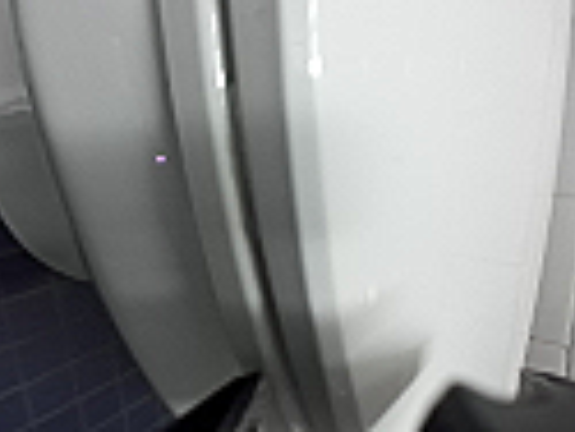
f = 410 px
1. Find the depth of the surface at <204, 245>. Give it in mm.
I'd say 116 mm.
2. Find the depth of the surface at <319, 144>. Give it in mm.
I'd say 99 mm.
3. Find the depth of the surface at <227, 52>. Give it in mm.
I'd say 97 mm.
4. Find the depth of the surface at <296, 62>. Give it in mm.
I'd say 91 mm.
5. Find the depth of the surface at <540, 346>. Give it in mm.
I'd say 431 mm.
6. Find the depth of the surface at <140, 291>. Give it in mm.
I'd say 145 mm.
